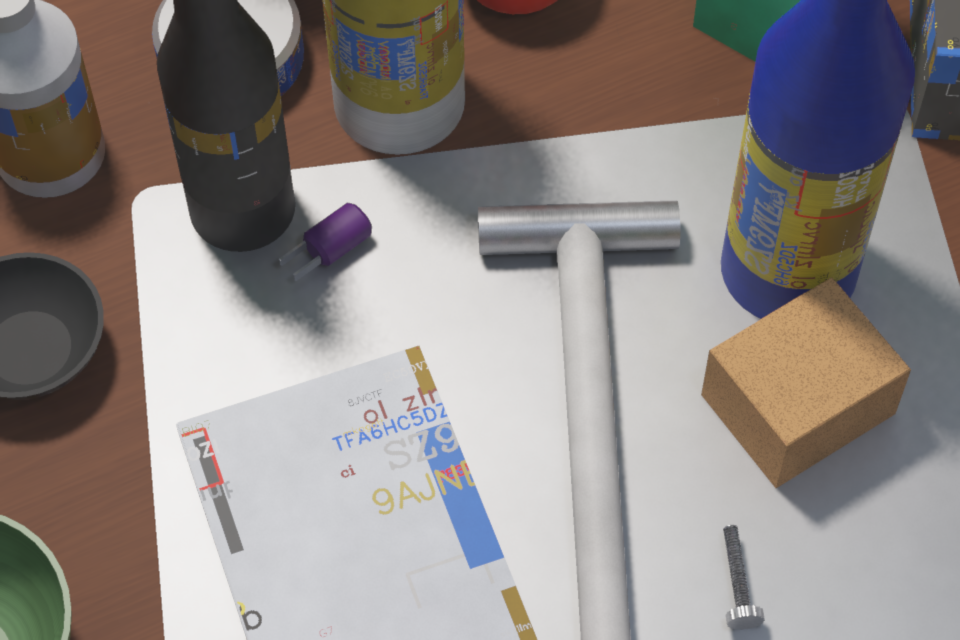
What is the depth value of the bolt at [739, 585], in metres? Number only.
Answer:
1.107
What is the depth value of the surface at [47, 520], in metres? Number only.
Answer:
1.141
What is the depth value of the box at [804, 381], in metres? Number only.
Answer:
1.121
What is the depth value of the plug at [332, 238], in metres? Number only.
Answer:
1.202
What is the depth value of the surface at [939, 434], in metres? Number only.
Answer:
1.163
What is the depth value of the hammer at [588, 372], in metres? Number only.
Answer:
1.154
